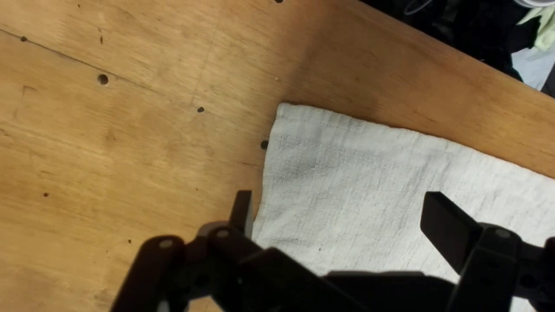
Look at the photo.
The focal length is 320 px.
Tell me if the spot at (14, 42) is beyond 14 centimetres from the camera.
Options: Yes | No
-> Yes
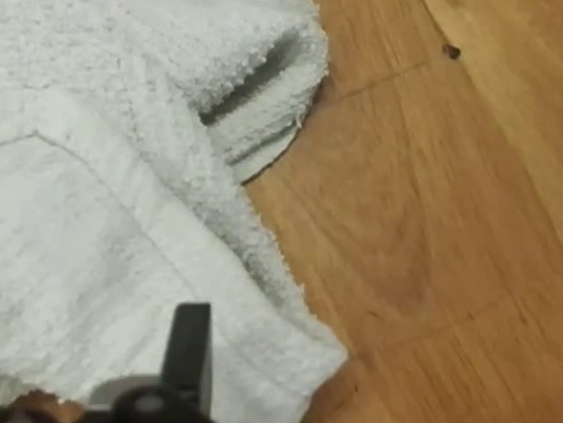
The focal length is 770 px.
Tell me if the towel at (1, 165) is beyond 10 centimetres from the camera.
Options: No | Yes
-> Yes
